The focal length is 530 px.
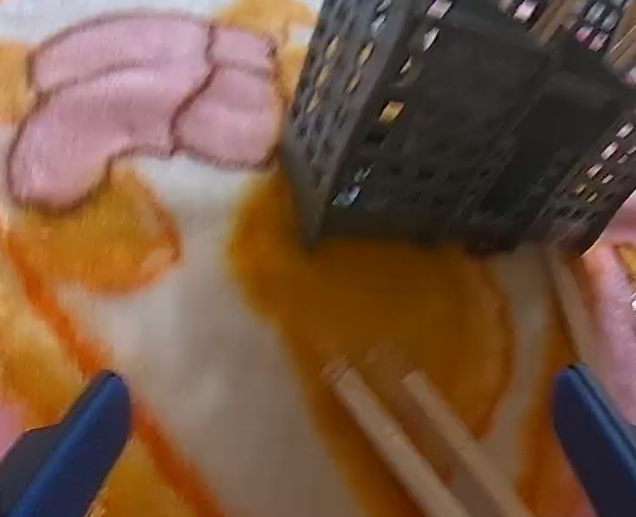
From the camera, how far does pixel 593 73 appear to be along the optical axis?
195mm

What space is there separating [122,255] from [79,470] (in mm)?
107

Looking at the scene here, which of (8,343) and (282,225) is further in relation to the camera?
(282,225)

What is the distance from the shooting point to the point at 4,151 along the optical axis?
191 mm

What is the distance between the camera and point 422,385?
18.4cm

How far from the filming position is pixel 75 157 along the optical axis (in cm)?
20.2

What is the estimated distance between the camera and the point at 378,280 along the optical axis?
0.214 metres

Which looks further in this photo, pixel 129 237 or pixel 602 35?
pixel 602 35

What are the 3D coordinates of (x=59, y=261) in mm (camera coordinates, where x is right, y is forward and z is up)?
(-91, 171, -2)

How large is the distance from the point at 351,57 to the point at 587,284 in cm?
17.8

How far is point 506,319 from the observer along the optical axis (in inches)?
8.79

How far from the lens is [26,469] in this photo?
7.5 cm

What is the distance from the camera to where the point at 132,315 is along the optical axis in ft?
0.556

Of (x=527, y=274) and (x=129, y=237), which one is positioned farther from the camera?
(x=527, y=274)

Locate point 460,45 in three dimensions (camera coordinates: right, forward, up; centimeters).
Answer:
(4.4, 15.2, 6.6)

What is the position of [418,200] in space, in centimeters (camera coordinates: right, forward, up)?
(4.1, 21.3, 2.3)

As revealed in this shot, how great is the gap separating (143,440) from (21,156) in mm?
128

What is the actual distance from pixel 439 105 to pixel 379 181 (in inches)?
1.54

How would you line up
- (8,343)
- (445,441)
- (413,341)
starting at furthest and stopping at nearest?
1. (413,341)
2. (445,441)
3. (8,343)

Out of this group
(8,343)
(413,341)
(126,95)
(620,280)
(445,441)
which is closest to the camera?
(8,343)

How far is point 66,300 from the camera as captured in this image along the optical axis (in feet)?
0.537

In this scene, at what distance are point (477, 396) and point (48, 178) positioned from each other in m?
0.188

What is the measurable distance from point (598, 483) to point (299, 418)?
0.331ft
